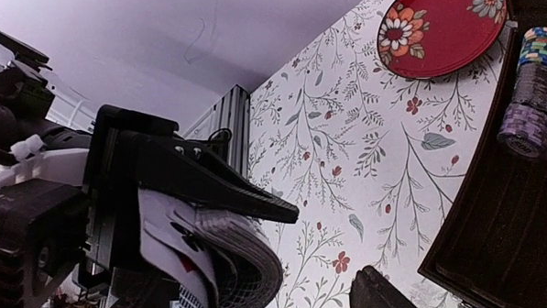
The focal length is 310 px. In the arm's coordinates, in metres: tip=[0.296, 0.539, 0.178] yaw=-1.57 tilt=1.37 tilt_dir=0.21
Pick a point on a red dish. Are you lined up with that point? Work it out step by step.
Red dish: at (443, 22)
Going straight down, the gripper lands at: (272, 288)
Error right in the picture ≈ 0.134 m
Error up in the picture ≈ 0.242 m
Picture right, in the arm's axes = (cos(yaw), sin(yaw)) = (cos(-1.57), sin(-1.57)) = (0.001, -1.000)
Picture up, in the arm's axes = (-sin(yaw), cos(yaw)) = (1.000, 0.001)
Move = error right × picture right + error up × picture up = 0.134 × (0.001, -1.000) + 0.242 × (1.000, 0.001) = (0.242, -0.134) m
Goal = tip + move = (0.296, 0.539) + (0.242, -0.134) = (0.538, 0.405) m
Length of the move = √(0.242² + (-0.134)²) = 0.277 m
Lined up (within 0.02 m)? 0.277 ≥ 0.02, so no
